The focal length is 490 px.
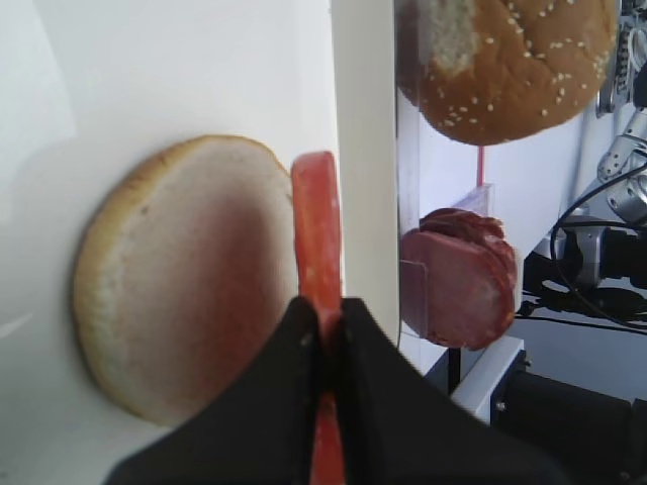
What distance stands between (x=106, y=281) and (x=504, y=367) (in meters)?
0.365

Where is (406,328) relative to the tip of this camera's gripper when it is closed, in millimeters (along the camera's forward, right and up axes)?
(129, 40, -28)

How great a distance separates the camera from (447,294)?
0.231m

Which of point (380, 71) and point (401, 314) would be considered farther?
point (401, 314)

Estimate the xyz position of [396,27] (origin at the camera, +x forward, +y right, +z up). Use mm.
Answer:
(197, 28, 76)

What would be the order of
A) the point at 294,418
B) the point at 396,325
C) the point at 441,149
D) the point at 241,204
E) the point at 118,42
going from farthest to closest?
the point at 441,149 → the point at 396,325 → the point at 241,204 → the point at 118,42 → the point at 294,418

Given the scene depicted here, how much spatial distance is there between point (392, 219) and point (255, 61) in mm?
90

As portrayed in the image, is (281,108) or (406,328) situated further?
(406,328)

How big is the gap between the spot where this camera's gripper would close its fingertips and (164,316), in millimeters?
46

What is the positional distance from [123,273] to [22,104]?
0.044 meters

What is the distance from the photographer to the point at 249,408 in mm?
71

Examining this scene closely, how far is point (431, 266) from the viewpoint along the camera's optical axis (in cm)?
23.4

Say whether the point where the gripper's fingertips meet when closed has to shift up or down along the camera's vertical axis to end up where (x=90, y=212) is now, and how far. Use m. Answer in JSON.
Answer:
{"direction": "up", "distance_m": 0.030}

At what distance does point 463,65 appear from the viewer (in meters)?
0.197

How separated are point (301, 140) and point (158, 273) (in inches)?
3.37

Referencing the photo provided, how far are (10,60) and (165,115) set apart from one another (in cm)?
4.1

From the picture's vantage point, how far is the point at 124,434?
14.4 centimetres

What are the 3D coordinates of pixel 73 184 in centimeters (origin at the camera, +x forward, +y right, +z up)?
(12.3, -6.2, 0.9)

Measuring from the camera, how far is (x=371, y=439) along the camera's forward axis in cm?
6.3

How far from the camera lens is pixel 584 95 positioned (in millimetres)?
199

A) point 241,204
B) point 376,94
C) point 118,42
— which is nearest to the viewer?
point 118,42

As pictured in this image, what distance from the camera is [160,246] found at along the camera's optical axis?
0.130 meters

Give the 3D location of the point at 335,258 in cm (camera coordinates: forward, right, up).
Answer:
(10.9, 0.2, -0.9)

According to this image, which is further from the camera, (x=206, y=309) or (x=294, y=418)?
(x=206, y=309)

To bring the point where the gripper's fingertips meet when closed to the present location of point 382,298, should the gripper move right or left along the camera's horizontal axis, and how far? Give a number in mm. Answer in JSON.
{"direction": "right", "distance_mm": 26}

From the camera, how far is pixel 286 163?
189 millimetres
